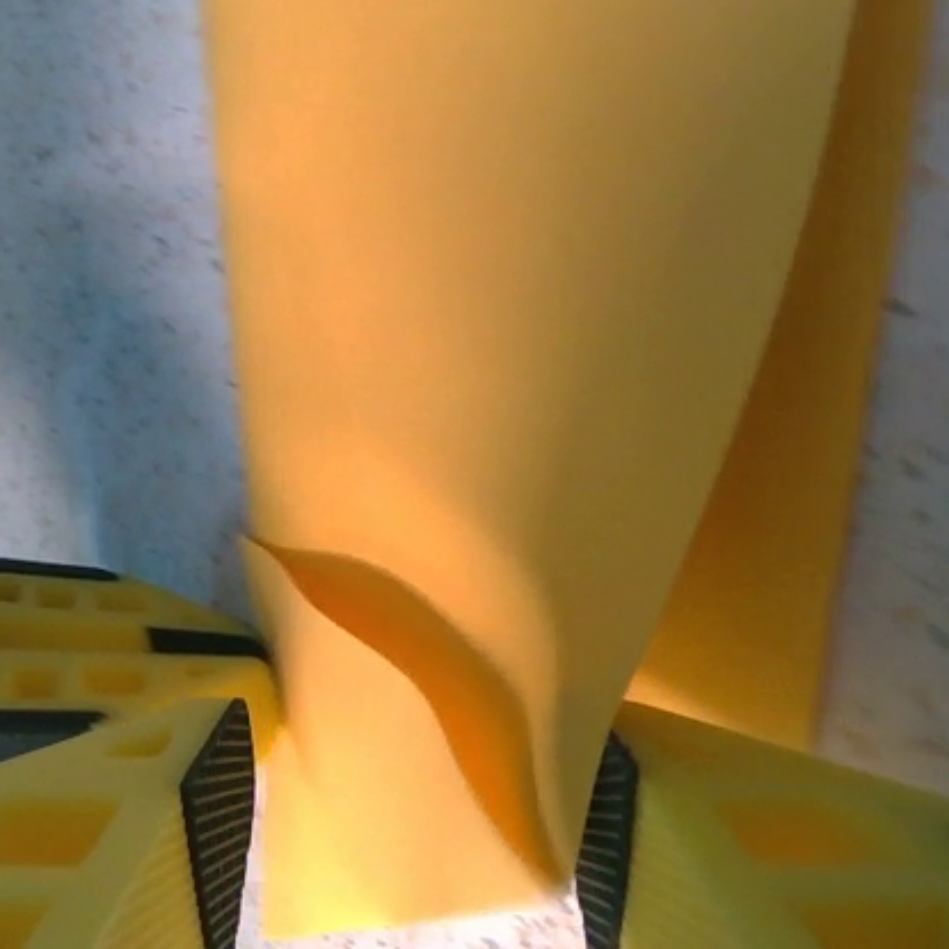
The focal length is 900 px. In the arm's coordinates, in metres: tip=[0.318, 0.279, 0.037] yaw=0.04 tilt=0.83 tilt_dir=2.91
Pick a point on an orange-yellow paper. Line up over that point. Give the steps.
Orange-yellow paper: pixel (524, 85)
Spot straight below the gripper: (576, 640)
Offset right in the image ≈ -0.008 m
Offset up in the image ≈ 0.067 m
Image right, in the arm's axes = (cos(yaw), sin(yaw)) = (cos(0.04), sin(0.04)) = (0.999, 0.040)
Image up, in the arm's axes = (-sin(yaw), cos(yaw)) = (-0.040, 0.999)
Move = offset right · image right + offset up · image up = -0.008 · (0.999, 0.040) + 0.067 · (-0.040, 0.999) = (-0.011, 0.067) m
New position = tip + move = (0.318, 0.279) + (-0.011, 0.067) = (0.307, 0.346) m
Length of the move = √((-0.011)² + 0.067²) = 0.068 m
Lined up before moving (within 0.02 m)? 0.068 ≥ 0.02, so no
